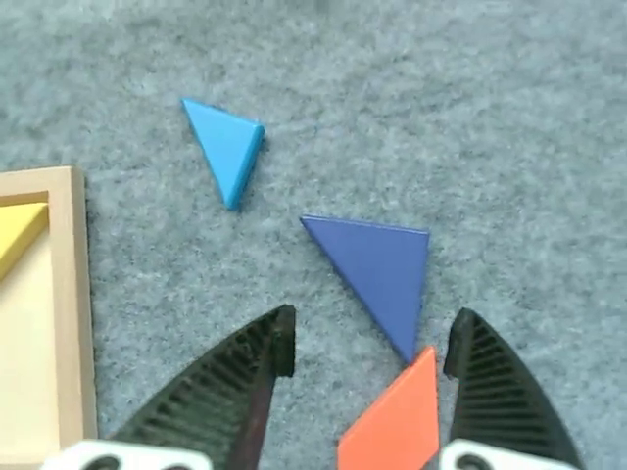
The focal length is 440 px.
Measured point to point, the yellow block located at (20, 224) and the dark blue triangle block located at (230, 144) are 0.09m apart.
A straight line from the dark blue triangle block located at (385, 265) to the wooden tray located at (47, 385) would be 0.14m long.
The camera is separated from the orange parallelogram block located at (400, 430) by 0.15m.
